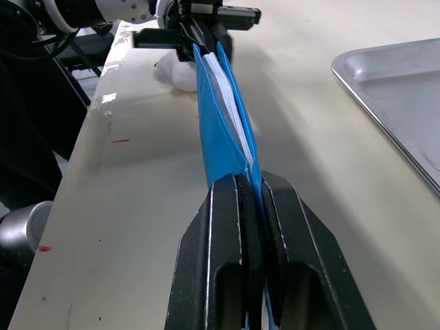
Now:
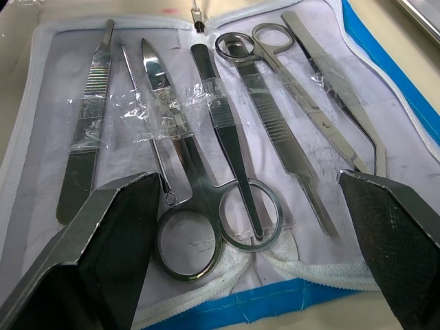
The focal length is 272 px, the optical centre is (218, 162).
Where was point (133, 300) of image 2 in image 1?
on the gripper
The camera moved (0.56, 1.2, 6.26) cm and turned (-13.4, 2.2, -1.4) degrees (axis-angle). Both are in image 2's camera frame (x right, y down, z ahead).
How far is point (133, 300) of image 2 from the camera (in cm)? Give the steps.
In image 1: it moves with the camera, so can't triangulate
Depth ≈ 7.1 cm
